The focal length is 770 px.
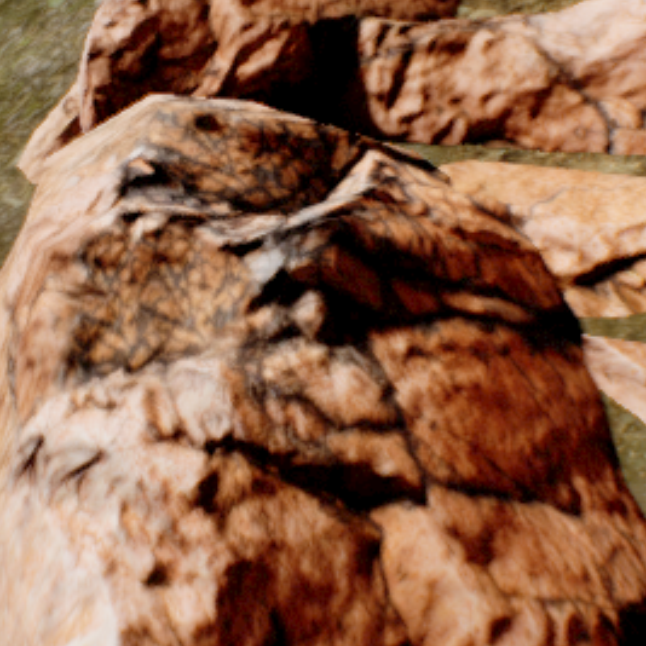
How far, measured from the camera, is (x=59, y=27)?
31603mm

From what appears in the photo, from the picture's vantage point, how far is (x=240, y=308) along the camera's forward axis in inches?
493

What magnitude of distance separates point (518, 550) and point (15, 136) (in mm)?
23699

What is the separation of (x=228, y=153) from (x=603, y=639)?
9949mm

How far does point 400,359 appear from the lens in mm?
12655

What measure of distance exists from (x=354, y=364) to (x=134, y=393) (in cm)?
338

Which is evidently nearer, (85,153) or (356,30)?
(85,153)

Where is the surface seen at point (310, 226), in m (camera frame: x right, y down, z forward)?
(-0.26, -1.66, 13.12)

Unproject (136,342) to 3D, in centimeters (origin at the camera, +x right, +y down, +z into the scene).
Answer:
(-310, 30, 1261)

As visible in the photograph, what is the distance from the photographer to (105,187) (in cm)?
1460

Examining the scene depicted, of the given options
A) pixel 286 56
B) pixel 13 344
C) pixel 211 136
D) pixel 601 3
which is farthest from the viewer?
pixel 286 56

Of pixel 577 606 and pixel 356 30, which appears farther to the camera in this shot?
pixel 356 30

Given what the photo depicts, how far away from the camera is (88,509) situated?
10.5m

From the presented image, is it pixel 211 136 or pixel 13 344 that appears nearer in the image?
pixel 13 344

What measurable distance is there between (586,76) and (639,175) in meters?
2.67

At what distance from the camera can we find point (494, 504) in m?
11.8

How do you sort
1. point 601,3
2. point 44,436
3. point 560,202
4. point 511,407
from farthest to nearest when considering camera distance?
point 601,3, point 560,202, point 511,407, point 44,436

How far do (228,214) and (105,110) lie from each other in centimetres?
894

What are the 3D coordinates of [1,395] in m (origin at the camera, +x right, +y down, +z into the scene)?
(-6.33, 1.44, 14.68)

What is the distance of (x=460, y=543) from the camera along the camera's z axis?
1127 cm

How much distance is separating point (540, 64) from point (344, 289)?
9596 mm

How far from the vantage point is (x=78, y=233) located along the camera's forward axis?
13.6m

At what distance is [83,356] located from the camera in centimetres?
1280
